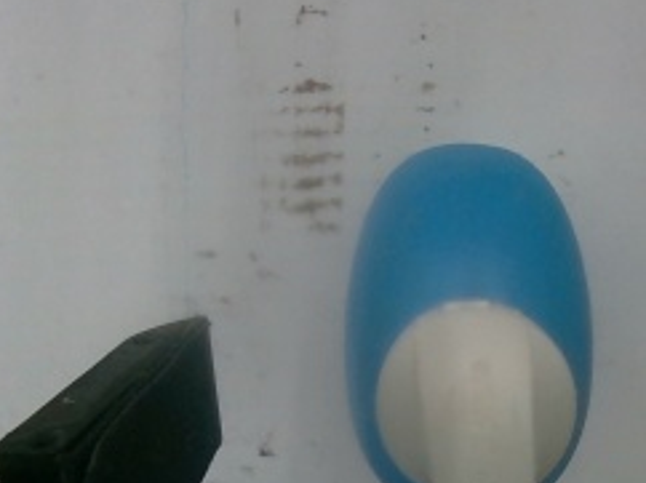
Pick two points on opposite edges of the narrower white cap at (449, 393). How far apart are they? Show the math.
Real span ≈ 3.2 cm
Opposite edges: (388, 355), (557, 462)
Apparent span = √((557 − 388)² + (462 − 355)²) = 200 px
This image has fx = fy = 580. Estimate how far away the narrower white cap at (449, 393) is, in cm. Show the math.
Depth = focal length × real span ÷ apparent span = 580 × 3.2 ÷ 200 = 9.3 cm
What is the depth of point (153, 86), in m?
0.276
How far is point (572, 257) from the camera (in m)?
0.262
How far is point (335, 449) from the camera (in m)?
0.290
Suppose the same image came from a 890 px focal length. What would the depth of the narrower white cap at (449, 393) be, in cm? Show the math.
Depth = focal length × real span ÷ apparent span = 890 × 3.2 ÷ 200 = 14.2 cm
